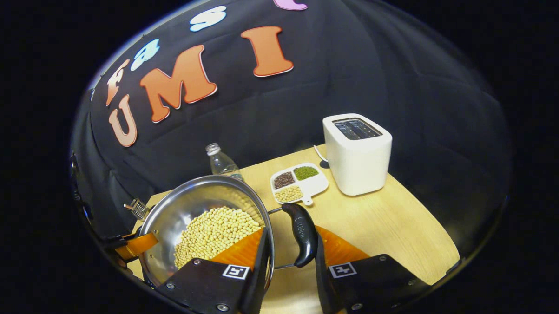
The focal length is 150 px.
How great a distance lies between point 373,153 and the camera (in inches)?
9.56

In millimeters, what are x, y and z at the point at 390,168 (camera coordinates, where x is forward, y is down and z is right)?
(647, 64, 609)

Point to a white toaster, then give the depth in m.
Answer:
[358, 152], 0.247 m

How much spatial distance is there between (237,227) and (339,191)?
0.27 m

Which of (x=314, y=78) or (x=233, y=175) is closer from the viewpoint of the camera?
(x=233, y=175)

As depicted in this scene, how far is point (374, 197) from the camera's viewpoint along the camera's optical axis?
28.7cm

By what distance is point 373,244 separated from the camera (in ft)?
0.62

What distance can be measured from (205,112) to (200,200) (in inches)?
18.31

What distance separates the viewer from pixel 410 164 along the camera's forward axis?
524 millimetres

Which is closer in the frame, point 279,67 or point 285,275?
point 285,275

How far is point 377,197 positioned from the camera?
28.3 centimetres

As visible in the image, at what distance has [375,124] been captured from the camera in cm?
30.4

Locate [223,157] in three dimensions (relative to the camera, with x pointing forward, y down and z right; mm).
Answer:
(311, 0, -123)

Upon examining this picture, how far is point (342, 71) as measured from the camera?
52.7cm

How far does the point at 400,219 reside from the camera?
205mm

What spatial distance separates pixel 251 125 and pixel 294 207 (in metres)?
0.53

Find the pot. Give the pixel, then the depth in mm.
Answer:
(184, 206), 221 mm

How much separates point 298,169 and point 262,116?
0.30 metres

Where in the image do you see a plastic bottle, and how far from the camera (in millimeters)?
[219, 162], 303 millimeters
